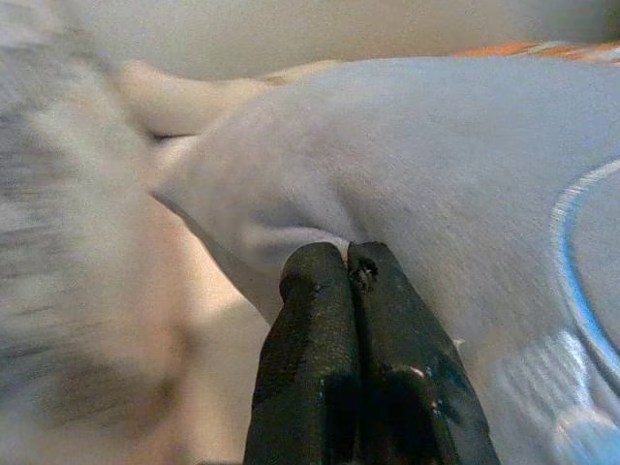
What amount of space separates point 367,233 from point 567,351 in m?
0.05

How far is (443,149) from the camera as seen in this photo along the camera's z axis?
10.6 centimetres

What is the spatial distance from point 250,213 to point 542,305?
10.2 cm

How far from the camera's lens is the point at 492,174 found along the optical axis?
0.09 metres

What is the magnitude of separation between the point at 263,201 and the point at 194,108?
0.78m

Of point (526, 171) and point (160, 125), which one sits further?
point (160, 125)

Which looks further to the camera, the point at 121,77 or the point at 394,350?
the point at 121,77

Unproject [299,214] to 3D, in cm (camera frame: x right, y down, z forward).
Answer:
(-0.4, -0.6, 12.3)

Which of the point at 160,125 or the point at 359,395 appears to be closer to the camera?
the point at 359,395

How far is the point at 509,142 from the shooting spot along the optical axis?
0.10m

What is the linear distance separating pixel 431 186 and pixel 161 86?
88.3cm

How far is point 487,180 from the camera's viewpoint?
0.09m

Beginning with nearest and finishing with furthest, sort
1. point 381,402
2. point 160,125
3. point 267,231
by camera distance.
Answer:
point 381,402 < point 267,231 < point 160,125

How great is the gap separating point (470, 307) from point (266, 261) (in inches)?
3.04

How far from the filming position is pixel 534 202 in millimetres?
85

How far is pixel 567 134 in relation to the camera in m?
0.10

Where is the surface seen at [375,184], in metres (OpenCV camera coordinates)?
(0.016, -0.013, 0.105)

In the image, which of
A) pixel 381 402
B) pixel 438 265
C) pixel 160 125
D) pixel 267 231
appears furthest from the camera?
pixel 160 125

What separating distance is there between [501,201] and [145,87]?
91.1cm

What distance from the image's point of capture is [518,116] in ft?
0.36

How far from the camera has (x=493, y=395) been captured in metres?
0.07

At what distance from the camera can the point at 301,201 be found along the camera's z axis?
0.402ft

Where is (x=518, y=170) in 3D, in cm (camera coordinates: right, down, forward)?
(4.8, -1.5, 9.3)
